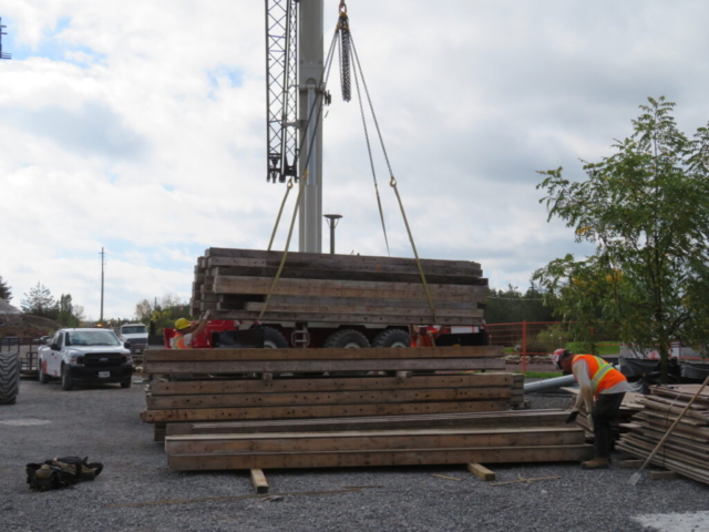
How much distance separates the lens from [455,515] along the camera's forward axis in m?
6.20

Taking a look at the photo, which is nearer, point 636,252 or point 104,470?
point 104,470

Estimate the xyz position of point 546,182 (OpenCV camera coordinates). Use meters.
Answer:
(3.47, -1.51, 13.33)

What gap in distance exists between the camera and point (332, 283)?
9.95 meters

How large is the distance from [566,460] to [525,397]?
6693 millimetres

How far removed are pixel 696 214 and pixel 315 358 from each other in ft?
22.5

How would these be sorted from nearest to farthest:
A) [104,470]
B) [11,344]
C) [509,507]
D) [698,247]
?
[509,507] → [104,470] → [698,247] → [11,344]

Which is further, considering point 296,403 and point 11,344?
point 11,344

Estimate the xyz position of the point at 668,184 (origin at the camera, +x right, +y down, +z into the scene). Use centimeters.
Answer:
(513, -133, 1206)

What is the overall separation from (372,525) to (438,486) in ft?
5.47

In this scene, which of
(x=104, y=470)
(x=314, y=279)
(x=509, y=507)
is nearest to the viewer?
(x=509, y=507)

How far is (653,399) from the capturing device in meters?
8.62

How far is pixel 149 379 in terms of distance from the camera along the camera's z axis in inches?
807

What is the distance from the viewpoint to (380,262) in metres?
10.2

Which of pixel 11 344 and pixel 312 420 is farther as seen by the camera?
pixel 11 344

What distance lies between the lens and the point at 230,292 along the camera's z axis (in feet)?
31.0

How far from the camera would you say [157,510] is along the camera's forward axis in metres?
6.36

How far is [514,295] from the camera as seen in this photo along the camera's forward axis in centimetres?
5609

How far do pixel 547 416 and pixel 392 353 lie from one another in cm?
213

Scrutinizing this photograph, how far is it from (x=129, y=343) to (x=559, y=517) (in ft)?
108

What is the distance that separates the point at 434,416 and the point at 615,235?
5.54m

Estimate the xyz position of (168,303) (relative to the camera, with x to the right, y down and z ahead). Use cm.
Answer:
(-1955, 391, 7788)

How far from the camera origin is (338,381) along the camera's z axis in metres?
9.61
